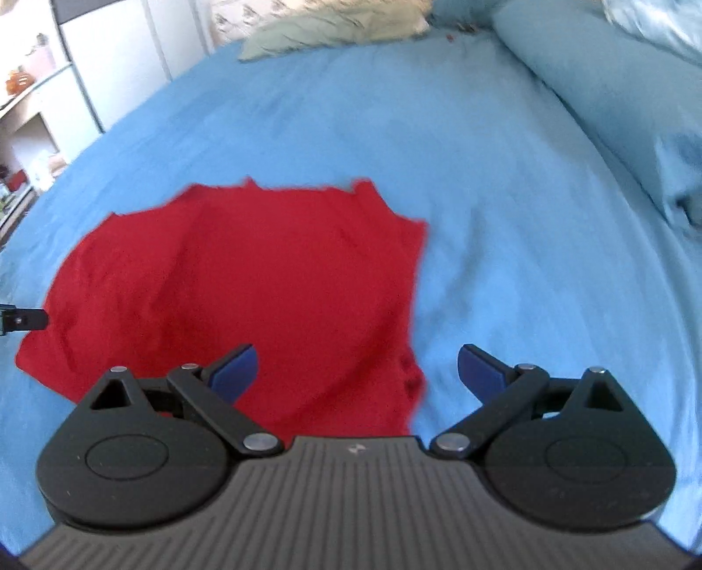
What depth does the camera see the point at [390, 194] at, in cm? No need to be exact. 29 centimeters from the camera.
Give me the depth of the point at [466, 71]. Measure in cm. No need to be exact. Estimated at 52 centimeters.
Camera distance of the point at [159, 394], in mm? Roughly 76 millimeters.
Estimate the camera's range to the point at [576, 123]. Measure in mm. Its depth is about 346 millimeters.
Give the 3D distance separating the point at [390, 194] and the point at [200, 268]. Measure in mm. That's roughly 180 millimeters.
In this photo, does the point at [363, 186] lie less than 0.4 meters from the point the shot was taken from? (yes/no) yes
